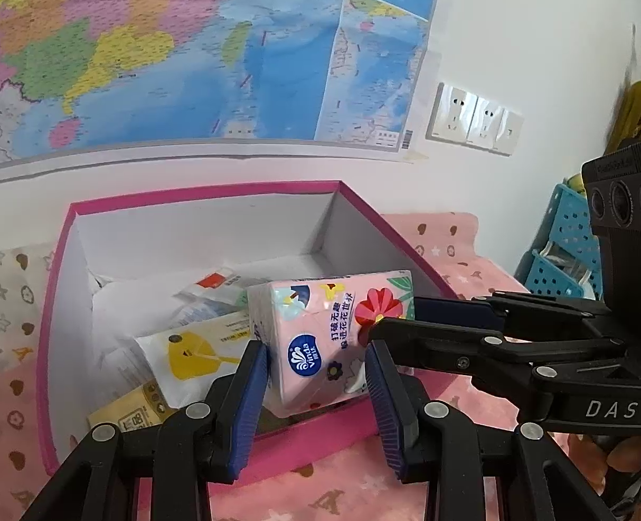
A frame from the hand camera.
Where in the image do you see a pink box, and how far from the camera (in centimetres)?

(190, 205), 30 cm

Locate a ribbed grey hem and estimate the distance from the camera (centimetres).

not found

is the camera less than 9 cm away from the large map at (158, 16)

no

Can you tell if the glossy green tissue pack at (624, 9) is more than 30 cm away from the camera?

not in frame

